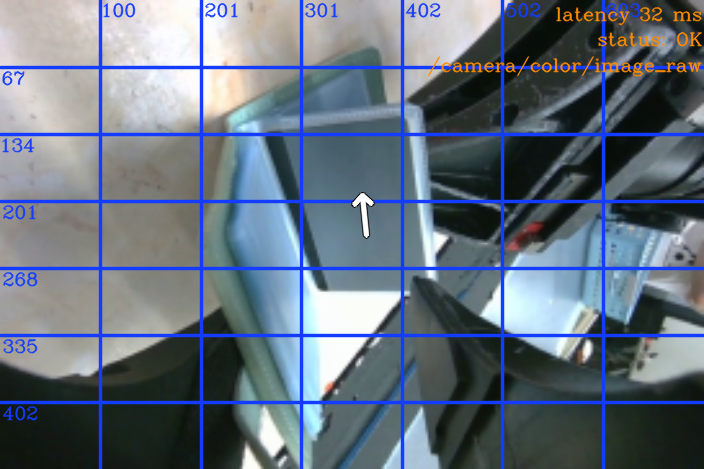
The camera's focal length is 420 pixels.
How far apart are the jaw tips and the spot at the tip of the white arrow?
37 millimetres
